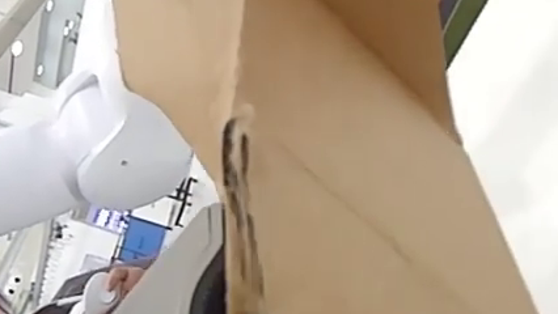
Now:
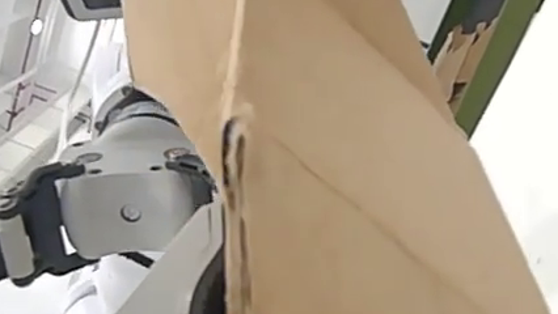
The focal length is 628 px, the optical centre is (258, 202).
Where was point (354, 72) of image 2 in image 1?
moved
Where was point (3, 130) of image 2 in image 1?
out of view
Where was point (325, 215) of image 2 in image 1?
moved
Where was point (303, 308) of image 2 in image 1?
moved
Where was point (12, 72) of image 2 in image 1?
out of view
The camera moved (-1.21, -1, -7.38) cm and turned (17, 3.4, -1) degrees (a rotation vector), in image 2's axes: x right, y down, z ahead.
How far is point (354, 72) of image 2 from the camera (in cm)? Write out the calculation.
Same point in image 1: it moved, so can't triangulate
Depth by eye ≈ 10.6 cm
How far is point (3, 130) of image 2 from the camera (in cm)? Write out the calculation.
Same point in image 1: out of view, so can't triangulate
Depth by eye ≈ 732.6 cm
